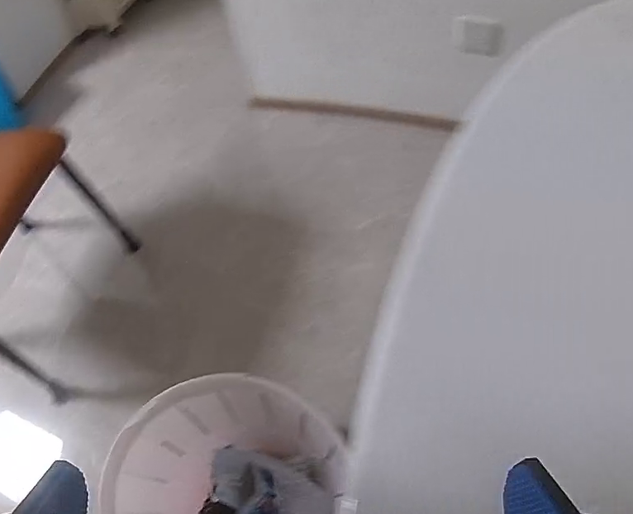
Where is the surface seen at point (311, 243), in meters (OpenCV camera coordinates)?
(-0.013, -0.033, 1.221)

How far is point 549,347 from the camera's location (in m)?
0.241

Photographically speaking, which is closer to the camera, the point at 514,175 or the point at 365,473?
the point at 365,473

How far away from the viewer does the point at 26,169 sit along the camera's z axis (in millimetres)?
861

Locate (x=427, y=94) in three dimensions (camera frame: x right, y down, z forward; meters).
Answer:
(0.300, -0.443, 1.313)

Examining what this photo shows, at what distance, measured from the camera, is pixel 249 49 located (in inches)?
52.93

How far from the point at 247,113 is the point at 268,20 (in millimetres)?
343

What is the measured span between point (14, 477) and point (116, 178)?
2.950 ft

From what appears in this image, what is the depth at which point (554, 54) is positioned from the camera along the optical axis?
0.368 metres

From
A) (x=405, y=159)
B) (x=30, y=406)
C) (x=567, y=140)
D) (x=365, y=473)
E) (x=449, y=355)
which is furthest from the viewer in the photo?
(x=405, y=159)

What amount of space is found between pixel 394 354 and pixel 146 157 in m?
1.389

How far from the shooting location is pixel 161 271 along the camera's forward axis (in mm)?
1236

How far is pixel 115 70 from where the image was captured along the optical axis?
1.786 m

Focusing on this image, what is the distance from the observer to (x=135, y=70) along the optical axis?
175.7 centimetres

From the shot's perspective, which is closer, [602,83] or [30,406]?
[602,83]

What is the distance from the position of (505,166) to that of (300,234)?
0.947m

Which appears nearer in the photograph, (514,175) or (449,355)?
(449,355)

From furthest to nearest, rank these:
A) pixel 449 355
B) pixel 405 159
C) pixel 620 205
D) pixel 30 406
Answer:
pixel 405 159
pixel 30 406
pixel 620 205
pixel 449 355

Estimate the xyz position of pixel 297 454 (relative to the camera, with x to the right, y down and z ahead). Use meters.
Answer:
(-0.022, 0.240, 0.592)

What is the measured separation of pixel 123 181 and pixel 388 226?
2.581 ft

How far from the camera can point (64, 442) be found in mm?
1021

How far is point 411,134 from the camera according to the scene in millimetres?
1383

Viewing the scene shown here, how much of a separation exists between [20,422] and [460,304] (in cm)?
119.8
